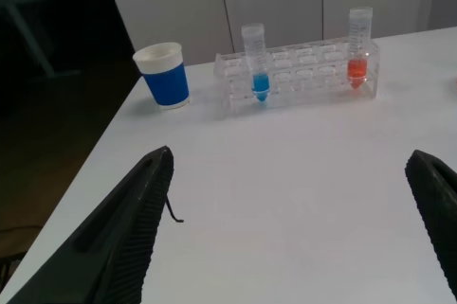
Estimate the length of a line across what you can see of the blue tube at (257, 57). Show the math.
Actual size ≈ 10.9 cm
Opposite edges: (251, 23), (266, 100)
Size in the image = √((266 - 251)² + (100 - 23)²) = 78 px
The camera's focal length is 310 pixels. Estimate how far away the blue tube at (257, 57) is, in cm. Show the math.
Depth = focal length × actual size / size in the image = 310 × 10.9 / 78 = 43.3 cm
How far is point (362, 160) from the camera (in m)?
0.362
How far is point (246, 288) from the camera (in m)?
0.264
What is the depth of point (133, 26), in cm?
116.1
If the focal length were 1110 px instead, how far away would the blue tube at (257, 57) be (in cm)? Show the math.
Depth = focal length × actual size / size in the image = 1110 × 10.9 / 78 = 155.1 cm
